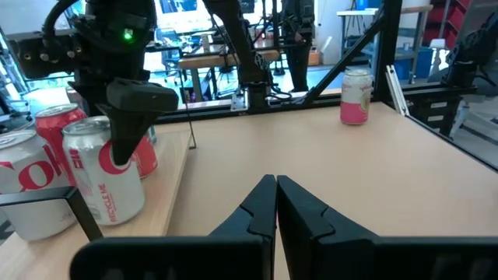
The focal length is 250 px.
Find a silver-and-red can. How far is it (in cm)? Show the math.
Position in the image: (105, 183)
Opposite edges: (86, 118), (123, 223)
Span in the image = √((123 − 86)² + (223 − 118)²) = 111 px
Real span ≈ 13.2 cm
Depth = focal length × real span ÷ span in the image = 250 × 13.2 ÷ 111 = 29.7 cm
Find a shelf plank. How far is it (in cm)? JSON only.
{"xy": [175, 187], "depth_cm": 38.6}
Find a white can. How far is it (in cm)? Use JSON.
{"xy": [35, 220], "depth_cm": 28.5}
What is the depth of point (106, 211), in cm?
29.8
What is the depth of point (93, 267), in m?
0.037
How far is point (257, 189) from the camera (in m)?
0.090
